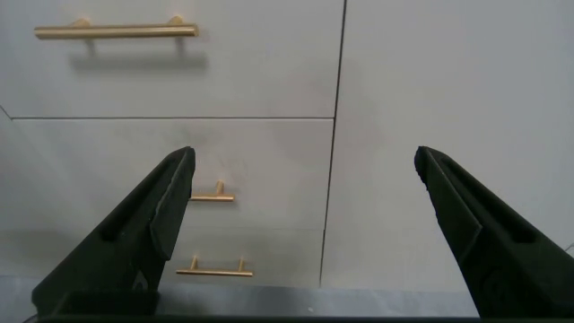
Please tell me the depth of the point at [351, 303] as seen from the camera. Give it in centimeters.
70.0 cm.
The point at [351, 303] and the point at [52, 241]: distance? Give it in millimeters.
648 mm.
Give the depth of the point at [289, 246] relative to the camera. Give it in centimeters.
50.9 cm.
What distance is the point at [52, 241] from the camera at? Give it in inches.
21.8 in.
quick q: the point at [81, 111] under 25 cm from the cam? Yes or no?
No.
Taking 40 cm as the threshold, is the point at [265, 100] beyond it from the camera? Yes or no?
No.
